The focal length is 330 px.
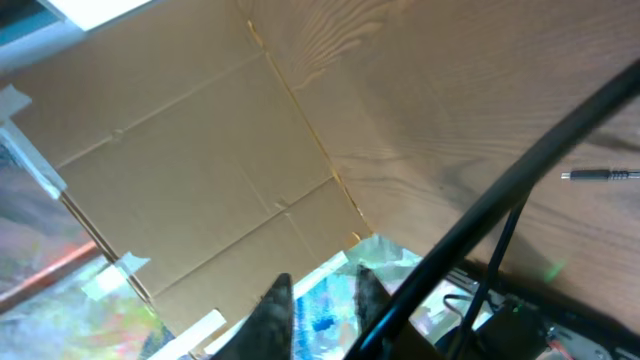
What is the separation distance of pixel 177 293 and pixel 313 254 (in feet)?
1.227

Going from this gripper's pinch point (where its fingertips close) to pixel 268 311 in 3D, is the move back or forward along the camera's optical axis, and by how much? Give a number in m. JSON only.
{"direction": "back", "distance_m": 0.028}

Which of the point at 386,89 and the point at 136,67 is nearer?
the point at 386,89

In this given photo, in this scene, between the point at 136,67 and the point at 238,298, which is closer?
the point at 136,67

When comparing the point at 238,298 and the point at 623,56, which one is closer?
the point at 623,56

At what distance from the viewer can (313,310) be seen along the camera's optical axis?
0.955 meters

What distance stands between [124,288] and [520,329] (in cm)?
84.1

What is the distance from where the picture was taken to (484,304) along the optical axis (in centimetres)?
49.2

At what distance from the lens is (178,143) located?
2.658ft

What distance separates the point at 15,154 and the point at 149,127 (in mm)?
284

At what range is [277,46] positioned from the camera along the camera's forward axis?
2.454 feet

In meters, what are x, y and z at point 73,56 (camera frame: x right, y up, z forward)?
(-0.557, 0.279, 0.734)

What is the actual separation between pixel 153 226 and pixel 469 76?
77.9 centimetres

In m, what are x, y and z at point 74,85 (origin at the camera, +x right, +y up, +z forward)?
(-0.558, 0.214, 0.738)

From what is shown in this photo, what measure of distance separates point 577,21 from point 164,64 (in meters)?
0.813

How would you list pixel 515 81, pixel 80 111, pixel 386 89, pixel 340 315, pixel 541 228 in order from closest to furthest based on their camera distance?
pixel 515 81 < pixel 541 228 < pixel 386 89 < pixel 80 111 < pixel 340 315

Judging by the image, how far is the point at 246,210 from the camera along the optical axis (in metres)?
0.871

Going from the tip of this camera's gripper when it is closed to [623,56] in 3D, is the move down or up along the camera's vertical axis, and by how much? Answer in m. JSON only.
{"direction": "up", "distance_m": 0.109}

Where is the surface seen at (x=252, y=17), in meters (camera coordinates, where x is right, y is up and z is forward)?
(-0.156, 0.391, 0.784)

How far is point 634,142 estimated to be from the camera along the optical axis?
21.7 cm

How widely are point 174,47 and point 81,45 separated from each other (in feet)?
0.653

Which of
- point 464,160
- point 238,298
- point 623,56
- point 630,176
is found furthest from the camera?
point 238,298

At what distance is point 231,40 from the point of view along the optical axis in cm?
82.3

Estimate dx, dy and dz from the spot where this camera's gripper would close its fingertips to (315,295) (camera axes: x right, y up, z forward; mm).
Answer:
(-4, -309, 859)

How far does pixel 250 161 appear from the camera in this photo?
2.828 ft

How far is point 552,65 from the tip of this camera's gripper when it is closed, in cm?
25.0

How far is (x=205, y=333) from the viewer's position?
865mm
